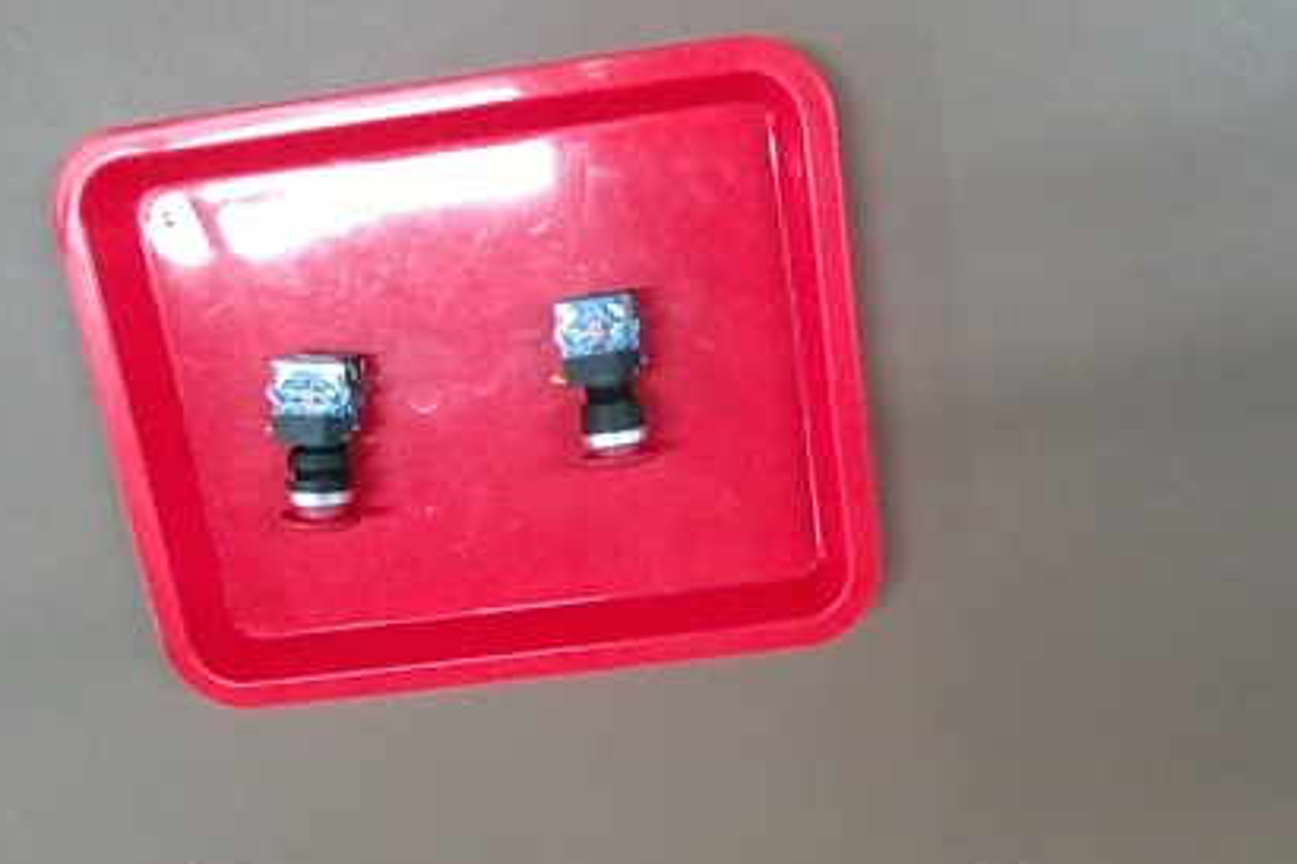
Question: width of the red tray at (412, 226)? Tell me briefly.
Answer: From the image, the width of the red tray at (412, 226) is estimated at 33.1 cm.

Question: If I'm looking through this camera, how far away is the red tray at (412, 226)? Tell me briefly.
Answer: From the viewpoint of this photo, the red tray at (412, 226) is 54.1 cm away.

